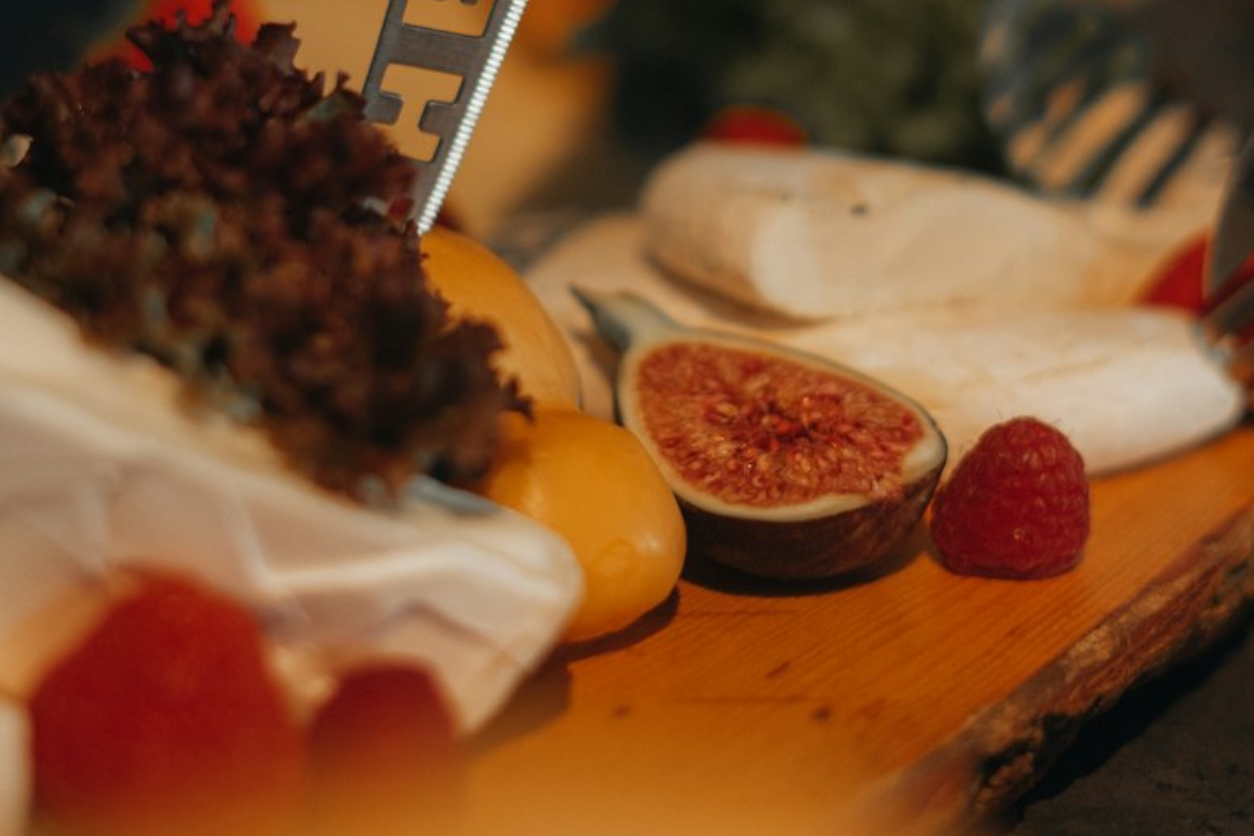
the point at (684,215) vs the raspberry near (163,718) nearer - The raspberry near (163,718).
the raspberry near (163,718) to the halved fig near (769,445) dist - 3.7 inches.
camera-to-halved fig distance - 16.8 inches.
measured depth of the soft cheese slice near (156,489) - 14.4 inches.
the point at (1077,788) z-depth - 16.0 inches.
